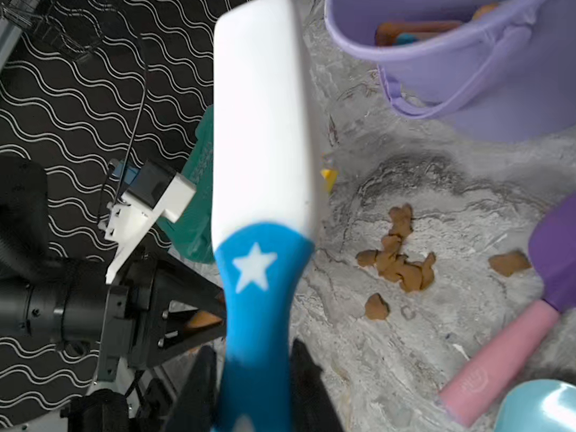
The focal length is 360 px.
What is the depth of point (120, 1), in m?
0.649
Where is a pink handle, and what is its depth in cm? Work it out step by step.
Pixel: (490, 371)
Edges: (450, 414), (552, 306)
Span in the image = sqrt((552 - 450)^2 + (414 - 306)^2) = 149 px
Real span ≈ 10.3 cm
Distance = focal length * real span / span in the image = 360 * 10.3 / 149 = 24.9 cm
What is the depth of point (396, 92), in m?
0.340
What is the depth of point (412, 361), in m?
0.318
